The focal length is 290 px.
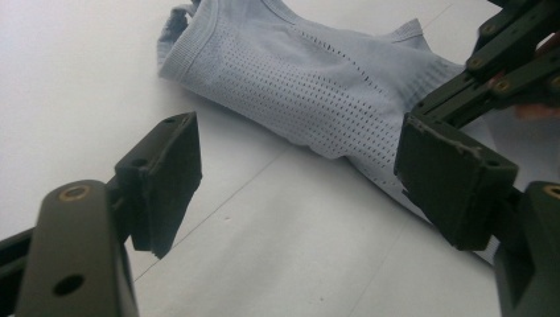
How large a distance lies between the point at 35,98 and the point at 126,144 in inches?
2.83

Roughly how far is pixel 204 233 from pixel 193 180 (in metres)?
0.069

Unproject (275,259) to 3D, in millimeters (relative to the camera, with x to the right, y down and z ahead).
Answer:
(-3, 57, 162)

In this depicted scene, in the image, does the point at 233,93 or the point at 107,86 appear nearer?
the point at 233,93

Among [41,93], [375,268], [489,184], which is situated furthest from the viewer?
[41,93]

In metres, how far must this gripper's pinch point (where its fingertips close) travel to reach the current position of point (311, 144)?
0.086

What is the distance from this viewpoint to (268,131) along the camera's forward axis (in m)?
0.209

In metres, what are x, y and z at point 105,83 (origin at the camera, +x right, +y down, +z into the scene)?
(-0.126, -0.054, 0.205)

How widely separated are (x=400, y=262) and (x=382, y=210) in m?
0.034

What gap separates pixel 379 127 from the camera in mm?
175

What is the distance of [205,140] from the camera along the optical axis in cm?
19.5

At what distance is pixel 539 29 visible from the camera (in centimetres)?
15.4

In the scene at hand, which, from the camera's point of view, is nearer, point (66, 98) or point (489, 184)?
point (489, 184)

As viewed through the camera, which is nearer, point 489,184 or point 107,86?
point 489,184

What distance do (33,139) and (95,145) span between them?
0.036 meters

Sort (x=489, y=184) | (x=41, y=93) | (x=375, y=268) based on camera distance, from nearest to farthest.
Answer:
1. (x=489, y=184)
2. (x=375, y=268)
3. (x=41, y=93)

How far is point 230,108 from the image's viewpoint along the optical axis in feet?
0.633

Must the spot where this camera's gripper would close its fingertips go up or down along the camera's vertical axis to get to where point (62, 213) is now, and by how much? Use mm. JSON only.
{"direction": "down", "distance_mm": 17}

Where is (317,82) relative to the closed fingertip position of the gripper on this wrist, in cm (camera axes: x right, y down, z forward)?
(1.8, -4.2, 6.7)

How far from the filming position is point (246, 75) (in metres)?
0.175

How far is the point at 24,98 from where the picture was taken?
188mm

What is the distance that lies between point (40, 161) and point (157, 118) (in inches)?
2.79

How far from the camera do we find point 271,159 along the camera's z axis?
0.646 feet

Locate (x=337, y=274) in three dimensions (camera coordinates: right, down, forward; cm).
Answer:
(3.3, 6.6, 16.4)

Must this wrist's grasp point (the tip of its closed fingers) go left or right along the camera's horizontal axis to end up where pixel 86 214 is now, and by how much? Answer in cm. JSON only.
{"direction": "left", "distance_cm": 4.8}

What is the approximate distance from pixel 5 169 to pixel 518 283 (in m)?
0.232

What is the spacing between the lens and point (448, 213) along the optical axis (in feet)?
0.278
